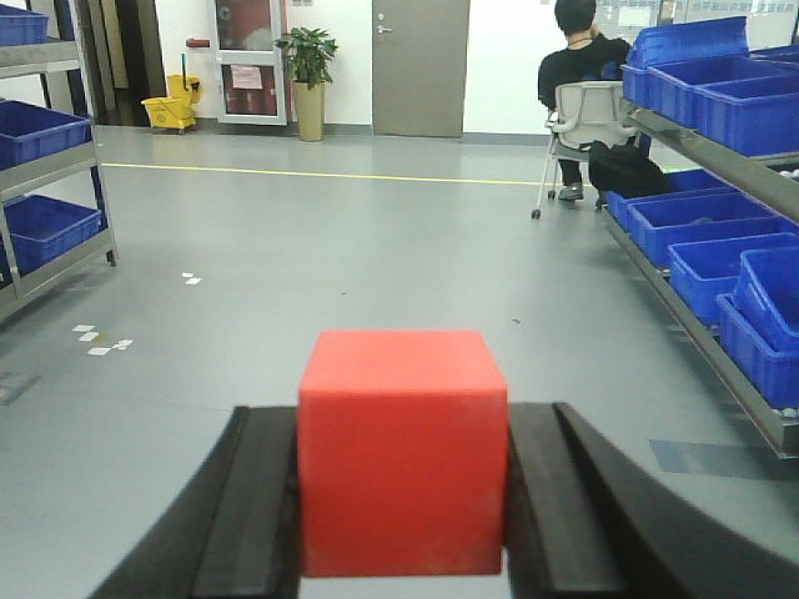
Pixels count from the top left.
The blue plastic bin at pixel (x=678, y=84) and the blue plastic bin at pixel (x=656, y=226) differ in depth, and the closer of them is the blue plastic bin at pixel (x=678, y=84).
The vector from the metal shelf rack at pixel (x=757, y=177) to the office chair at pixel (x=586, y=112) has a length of 186.1 centimetres.
